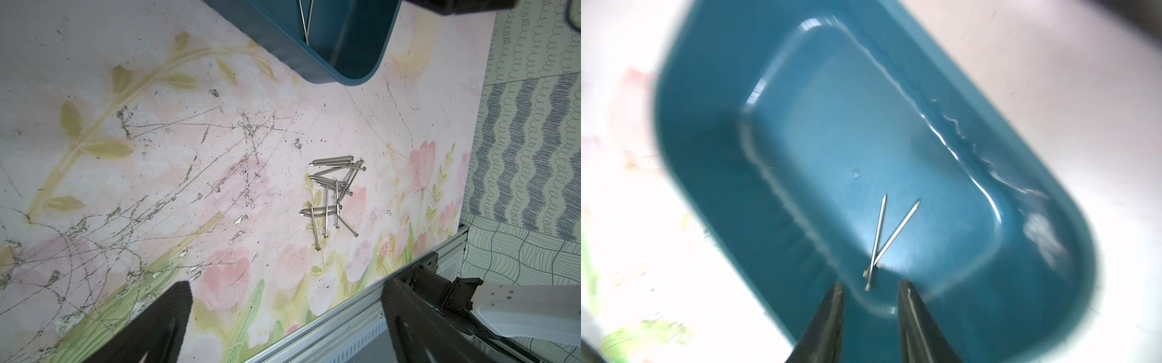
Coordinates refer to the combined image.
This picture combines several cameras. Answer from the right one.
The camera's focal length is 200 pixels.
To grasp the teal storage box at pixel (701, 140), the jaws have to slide left.
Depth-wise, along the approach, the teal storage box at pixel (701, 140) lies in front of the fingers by 8.7 centimetres.
